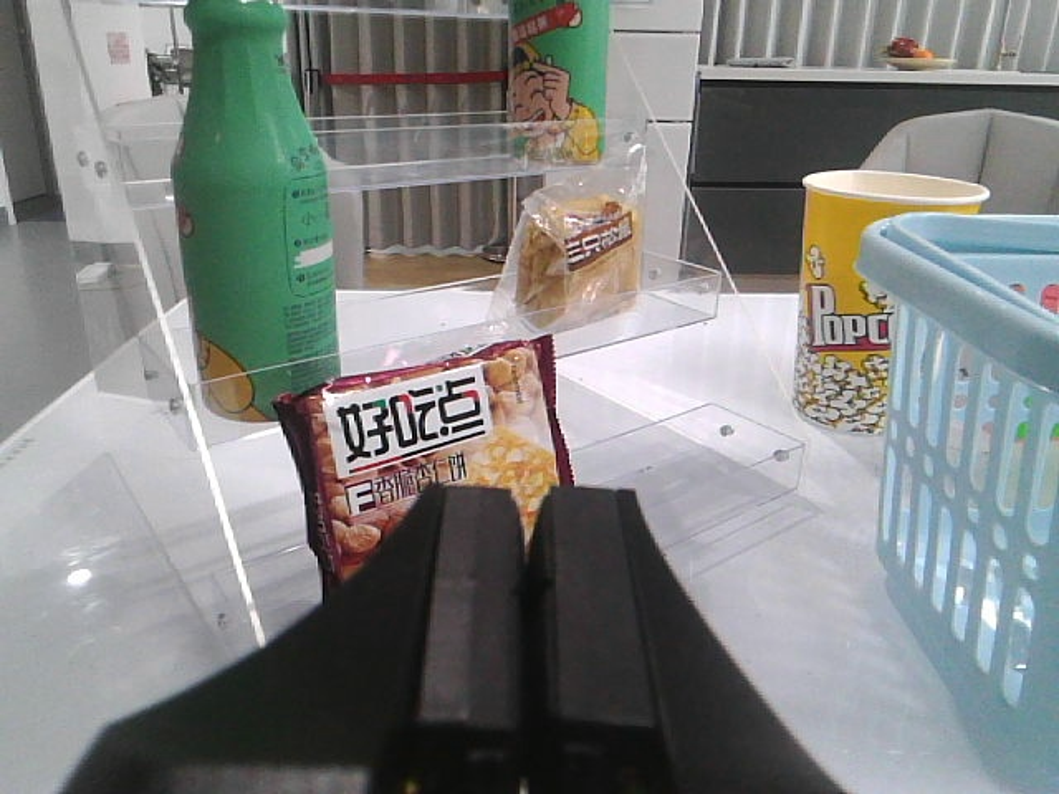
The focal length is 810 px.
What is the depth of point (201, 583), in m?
0.43
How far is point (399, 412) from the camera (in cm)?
36.1
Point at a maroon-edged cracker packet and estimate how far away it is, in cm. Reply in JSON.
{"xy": [434, 455], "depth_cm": 37.0}
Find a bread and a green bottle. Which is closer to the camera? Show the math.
Bread: pixel (578, 248), depth ~ 45.6 cm
Green bottle: pixel (253, 217), depth ~ 34.4 cm
Compare the depths: 34.4 < 45.6
Closer to the camera: green bottle
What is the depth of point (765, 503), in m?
0.51
